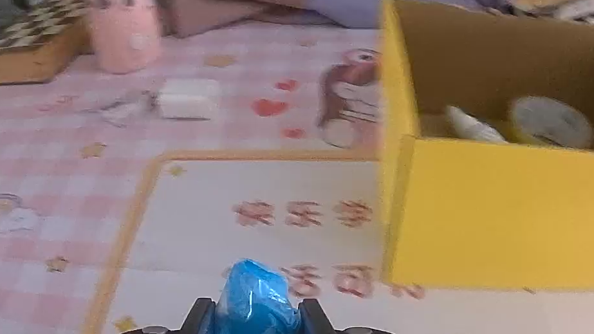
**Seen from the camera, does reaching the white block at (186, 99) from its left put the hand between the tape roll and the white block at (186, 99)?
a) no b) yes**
a) no

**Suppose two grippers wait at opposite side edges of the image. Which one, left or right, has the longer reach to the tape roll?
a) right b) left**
b) left

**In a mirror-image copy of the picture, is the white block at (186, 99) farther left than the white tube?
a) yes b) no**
b) no

